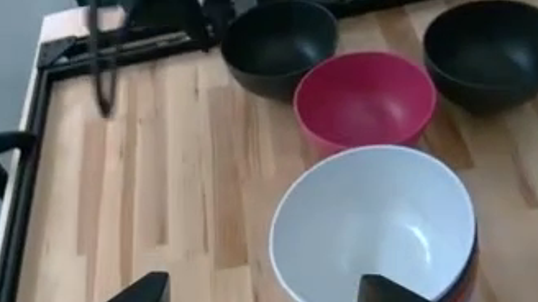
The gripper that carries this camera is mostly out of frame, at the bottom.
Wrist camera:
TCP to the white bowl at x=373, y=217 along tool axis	0.322 meters
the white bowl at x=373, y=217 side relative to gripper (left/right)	Right
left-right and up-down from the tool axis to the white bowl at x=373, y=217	0.113 meters to the right, then 0.105 meters down
